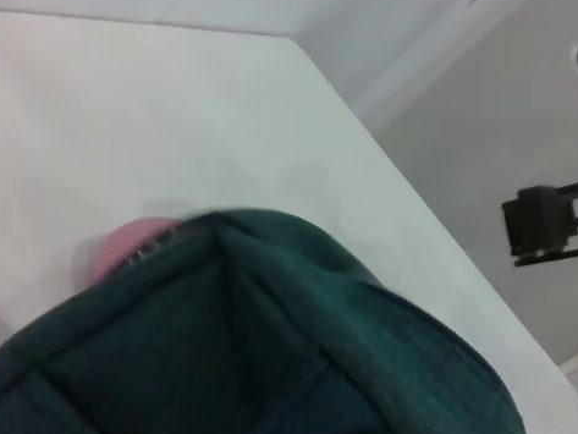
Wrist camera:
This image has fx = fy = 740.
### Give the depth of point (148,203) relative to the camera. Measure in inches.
19.8 inches.

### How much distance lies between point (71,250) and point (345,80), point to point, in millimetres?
788 millimetres.

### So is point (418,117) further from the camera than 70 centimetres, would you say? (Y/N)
Y.

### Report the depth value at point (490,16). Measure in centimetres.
139.1 centimetres.

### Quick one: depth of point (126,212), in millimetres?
481 millimetres.

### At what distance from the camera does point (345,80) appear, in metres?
1.151 metres.

